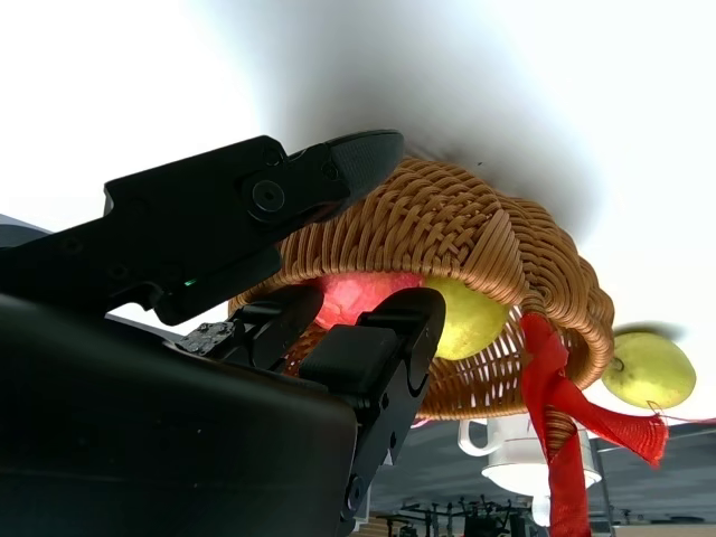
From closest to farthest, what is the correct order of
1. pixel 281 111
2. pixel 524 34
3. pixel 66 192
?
1. pixel 524 34
2. pixel 281 111
3. pixel 66 192

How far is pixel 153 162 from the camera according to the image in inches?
10.81

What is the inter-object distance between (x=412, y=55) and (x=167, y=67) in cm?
11.8

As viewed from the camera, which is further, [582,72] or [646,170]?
[646,170]

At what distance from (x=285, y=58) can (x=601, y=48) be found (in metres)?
0.139

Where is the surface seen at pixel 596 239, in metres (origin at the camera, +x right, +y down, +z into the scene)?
(0.166, -0.022, 0.309)

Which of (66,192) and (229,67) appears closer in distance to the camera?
(229,67)

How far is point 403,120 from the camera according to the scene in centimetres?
23.0

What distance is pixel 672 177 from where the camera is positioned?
24.8 centimetres

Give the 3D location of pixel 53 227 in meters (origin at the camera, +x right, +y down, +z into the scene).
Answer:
(-0.248, -0.035, 0.352)

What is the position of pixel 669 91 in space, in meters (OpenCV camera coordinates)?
(0.142, -0.083, 0.201)

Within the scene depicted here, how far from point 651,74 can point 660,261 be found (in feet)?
0.580

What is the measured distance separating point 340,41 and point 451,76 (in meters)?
0.053

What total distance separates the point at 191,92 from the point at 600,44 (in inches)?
7.58

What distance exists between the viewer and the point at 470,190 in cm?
18.4

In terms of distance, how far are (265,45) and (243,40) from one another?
0.010m

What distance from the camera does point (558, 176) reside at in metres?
0.257

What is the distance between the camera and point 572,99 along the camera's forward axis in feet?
0.688

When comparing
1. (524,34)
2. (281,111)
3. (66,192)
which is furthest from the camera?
(66,192)

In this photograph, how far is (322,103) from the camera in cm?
22.4

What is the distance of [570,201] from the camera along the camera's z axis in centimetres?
27.6

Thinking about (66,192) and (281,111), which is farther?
(66,192)

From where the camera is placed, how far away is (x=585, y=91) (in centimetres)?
20.5
